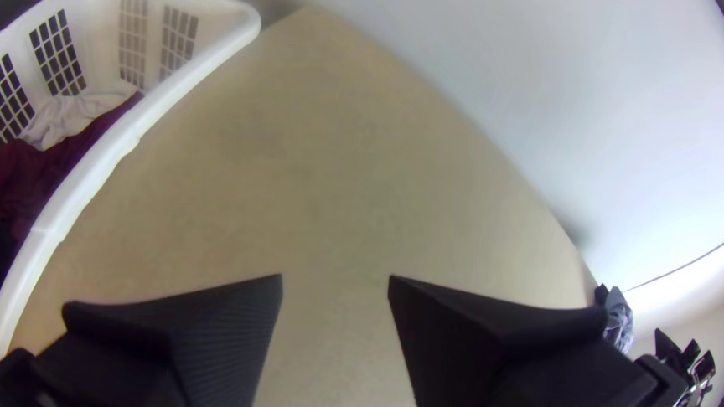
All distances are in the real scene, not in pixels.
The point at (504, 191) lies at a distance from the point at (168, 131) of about 48.6 cm.
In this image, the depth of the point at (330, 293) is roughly 22.6 cm.
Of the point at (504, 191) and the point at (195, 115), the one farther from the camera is the point at (504, 191).
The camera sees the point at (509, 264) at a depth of 38.6 cm.
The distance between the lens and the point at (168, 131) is 19.9 cm.
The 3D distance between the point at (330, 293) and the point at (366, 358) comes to 6.5 cm.
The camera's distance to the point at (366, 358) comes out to 21.9 cm.
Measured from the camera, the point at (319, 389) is 18.7 cm away.
